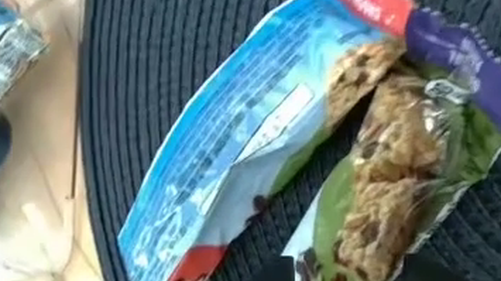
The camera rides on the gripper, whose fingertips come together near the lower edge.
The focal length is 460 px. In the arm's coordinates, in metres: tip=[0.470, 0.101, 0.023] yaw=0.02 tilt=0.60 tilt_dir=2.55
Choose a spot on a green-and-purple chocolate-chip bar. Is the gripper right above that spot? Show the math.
Green-and-purple chocolate-chip bar: at (398, 180)
Spot straight below the gripper: (357, 275)
Error right in the picture: about 0.009 m
Error up in the picture: about 0.024 m
Picture right, in the arm's axes = (cos(yaw), sin(yaw)) = (cos(0.02), sin(0.02)) = (1.000, 0.020)
Picture up, in the arm's axes = (-sin(yaw), cos(yaw)) = (-0.020, 1.000)
Move = error right * picture right + error up * picture up = 0.009 * (1.000, 0.020) + 0.024 * (-0.020, 1.000) = (0.009, 0.024) m
New position = tip + move = (0.470, 0.101) + (0.009, 0.024) = (0.479, 0.125) m
Length of the move = sqrt(0.009^2 + 0.024^2) = 0.026 m
Lined up (within 0.02 m)? 0.026 >= 0.02, so no
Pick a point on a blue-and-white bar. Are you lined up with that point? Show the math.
Blue-and-white bar: at (229, 151)
Spot straight below the gripper: (357, 275)
Error right in the picture: about -0.034 m
Error up in the picture: about 0.032 m
Picture right, in the arm's axes = (cos(yaw), sin(yaw)) = (cos(0.02), sin(0.02)) = (1.000, 0.020)
Picture up, in the arm's axes = (-sin(yaw), cos(yaw)) = (-0.020, 1.000)
Move = error right * picture right + error up * picture up = -0.034 * (1.000, 0.020) + 0.032 * (-0.020, 1.000) = (-0.035, 0.031) m
New position = tip + move = (0.470, 0.101) + (-0.035, 0.031) = (0.435, 0.132) m
Length of the move = sqrt((-0.035)^2 + 0.031^2) = 0.047 m
Lined up (within 0.02 m)? 0.047 >= 0.02, so no
